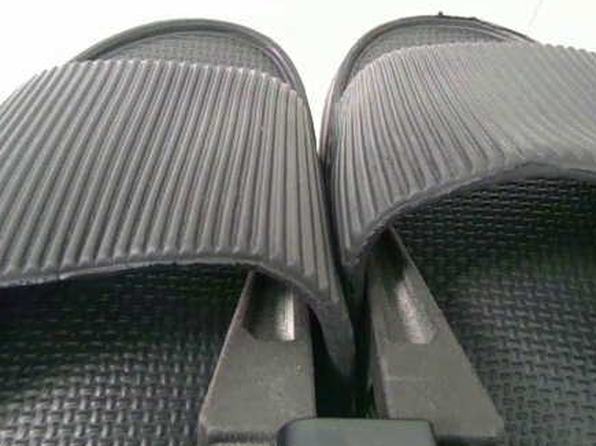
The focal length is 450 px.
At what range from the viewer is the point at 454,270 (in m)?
0.102

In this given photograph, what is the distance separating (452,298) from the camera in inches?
3.90

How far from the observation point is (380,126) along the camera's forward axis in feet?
0.284

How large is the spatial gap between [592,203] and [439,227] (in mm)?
41

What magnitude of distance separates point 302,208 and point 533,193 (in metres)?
0.071

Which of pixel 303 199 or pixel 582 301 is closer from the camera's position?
pixel 303 199

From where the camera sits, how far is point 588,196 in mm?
112

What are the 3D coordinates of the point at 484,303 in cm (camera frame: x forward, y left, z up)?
(9.9, -4.1, -1.8)

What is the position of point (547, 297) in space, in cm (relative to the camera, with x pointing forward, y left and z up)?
(10.0, -5.6, -1.7)

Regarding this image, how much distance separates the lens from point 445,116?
8.0 cm

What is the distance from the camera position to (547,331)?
0.096 metres

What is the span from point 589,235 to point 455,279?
0.037 m

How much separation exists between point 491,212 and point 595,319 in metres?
0.032

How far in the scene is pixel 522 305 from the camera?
0.099 meters

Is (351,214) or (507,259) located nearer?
(351,214)

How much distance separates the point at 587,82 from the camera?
83 millimetres

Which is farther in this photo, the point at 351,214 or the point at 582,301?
the point at 582,301
